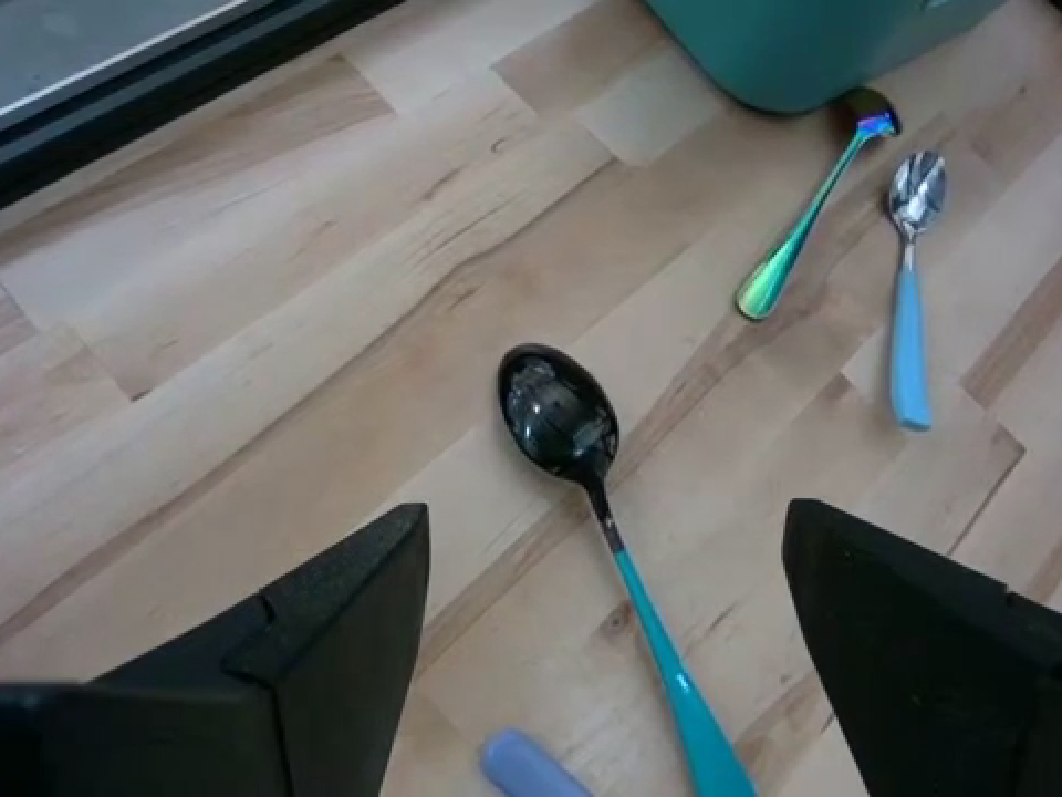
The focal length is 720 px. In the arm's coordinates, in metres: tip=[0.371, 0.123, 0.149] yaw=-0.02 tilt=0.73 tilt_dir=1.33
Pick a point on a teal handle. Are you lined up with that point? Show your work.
Teal handle: at (766, 280)
Going straight down, the gripper lands at: (487, 614)
Offset right in the image ≈ 0.122 m
Offset up in the image ≈ 0.146 m
Image right, in the arm's axes = (cos(yaw), sin(yaw)) = (cos(-0.02), sin(-0.02)) = (1.000, -0.020)
Image up, in the arm's axes = (-sin(yaw), cos(yaw)) = (0.020, 1.000)
Move = offset right · image right + offset up · image up = 0.122 · (1.000, -0.020) + 0.146 · (0.020, 1.000) = (0.125, 0.144) m
Target = tip + move = (0.371, 0.123) + (0.125, 0.144) = (0.496, 0.267) m
Distance to move = √(0.125² + 0.144²) = 0.191 m
Lined up (within 0.02 m)? 0.191 ≥ 0.02, so no
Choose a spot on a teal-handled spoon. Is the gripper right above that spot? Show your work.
Teal-handled spoon: at (560, 417)
Going straight down, the gripper lands at: (487, 614)
Offset right in the image ≈ 0.025 m
Offset up in the image ≈ 0.072 m
Image right, in the arm's axes = (cos(yaw), sin(yaw)) = (cos(-0.02), sin(-0.02)) = (1.000, -0.020)
Image up, in the arm's axes = (-sin(yaw), cos(yaw)) = (0.020, 1.000)
Move = offset right · image right + offset up · image up = 0.025 · (1.000, -0.020) + 0.072 · (0.020, 1.000) = (0.026, 0.071) m
Target = tip + move = (0.371, 0.123) + (0.026, 0.071) = (0.397, 0.194) m
Distance to move = √(0.026² + 0.071²) = 0.076 m
Lined up (within 0.02 m)? 0.076 ≥ 0.02, so no
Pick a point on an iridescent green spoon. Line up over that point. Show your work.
Iridescent green spoon: at (879, 125)
Going straight down, the gripper lands at: (487, 614)
Offset right in the image ≈ 0.195 m
Offset up in the image ≈ 0.245 m
Image right, in the arm's axes = (cos(yaw), sin(yaw)) = (cos(-0.02), sin(-0.02)) = (1.000, -0.020)
Image up, in the arm's axes = (-sin(yaw), cos(yaw)) = (0.020, 1.000)
Move = offset right · image right + offset up · image up = 0.195 · (1.000, -0.020) + 0.245 · (0.020, 1.000) = (0.200, 0.241) m
Target = tip + move = (0.371, 0.123) + (0.200, 0.241) = (0.571, 0.364) m
Distance to move = √(0.200² + 0.241²) = 0.313 m
Already lined up (within 0.02 m)? 0.313 ≥ 0.02, so no
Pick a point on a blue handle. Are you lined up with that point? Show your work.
Blue handle: at (908, 346)
Going straight down, the gripper lands at: (487, 614)
Offset right in the image ≈ 0.187 m
Offset up in the image ≈ 0.118 m
Image right, in the arm's axes = (cos(yaw), sin(yaw)) = (cos(-0.02), sin(-0.02)) = (1.000, -0.020)
Image up, in the arm's axes = (-sin(yaw), cos(yaw)) = (0.020, 1.000)
Move = offset right · image right + offset up · image up = 0.187 · (1.000, -0.020) + 0.118 · (0.020, 1.000) = (0.189, 0.114) m
Target = tip + move = (0.371, 0.123) + (0.189, 0.114) = (0.560, 0.237) m
Distance to move = √(0.189² + 0.114²) = 0.221 m
Lined up (within 0.02 m)? 0.221 ≥ 0.02, so no
